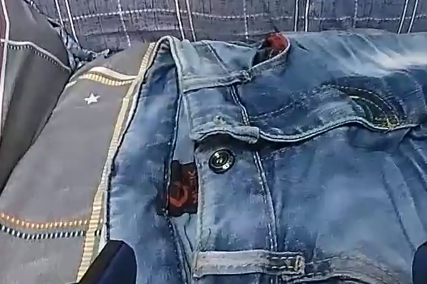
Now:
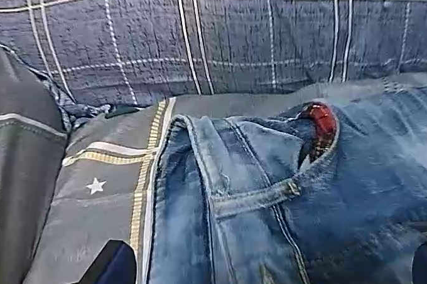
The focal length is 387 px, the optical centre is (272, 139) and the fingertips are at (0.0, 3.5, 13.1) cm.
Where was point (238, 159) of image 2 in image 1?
[206, 60]
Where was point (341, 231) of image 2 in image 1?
[281, 99]
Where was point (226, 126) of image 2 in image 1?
[200, 43]
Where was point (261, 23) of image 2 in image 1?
out of view
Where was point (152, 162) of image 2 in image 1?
[139, 79]
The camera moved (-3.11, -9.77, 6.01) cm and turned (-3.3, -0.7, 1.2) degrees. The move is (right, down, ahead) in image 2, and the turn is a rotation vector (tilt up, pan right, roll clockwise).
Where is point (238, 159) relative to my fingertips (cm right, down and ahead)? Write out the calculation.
Same point in image 1: (206, 60)
Lens distortion: small
Without the rotation = (206, 60) rotated by (3.3, 0.7, -1.2) degrees = (208, 38)
Parallax in y = 38 - 159 = -121 px
Pixels from centre = 38 - 139 = -101 px
Depth = (focal length * move down - pixels from centre * move ahead) / parallax = (387 * (-9.77) - (-101) * 6.01) / (-121) = (-3780.99 - (-607.01)) / (-121) = -3173.98 / (-121) = 26.2 cm
Right of the camera = (x - centre x) * depth / focal length = (238 - 272) * 26.2 / 387 = -2.3 cm
Down from the camera = (y - centre y) * depth / focal length = (159 - 139) * 26.2 / 387 = 1.4 cm
From the fingertips = (right, down, depth) - fingertips = (-2.3, 1.4, 26.2) - (0.0, 3.5, 13.1) = (-2.3, -2.1, 13.1) cm
Is that point where the fingertips would close? no
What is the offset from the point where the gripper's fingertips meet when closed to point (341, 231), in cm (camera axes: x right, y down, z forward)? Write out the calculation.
Same point in image 1: (281, 99)
Lens distortion: small
Without the rotation = (281, 99) rotated by (3.3, 0.7, -1.2) degrees = (285, 76)
Parallax in y = 76 - 231 = -155 px
Pixels from centre = 76 - 139 = -63 px
Depth = (focal length * move down - pixels from centre * move ahead) / parallax = (387 * (-9.77) - (-63) * 6.01) / (-155) = (-3780.99 - (-378.63)) / (-155) = -3402.36 / (-155) = 22.0 cm
Right of the camera: about 4.0 cm
Down from the camera: about 5.4 cm
From the fingertips = (right, down, depth) - fingertips = (4.0, 5.4, 22.0) - (0.0, 3.5, 13.1) = (4.0, 1.9, 8.9) cm
Is that point where the fingertips would close? no
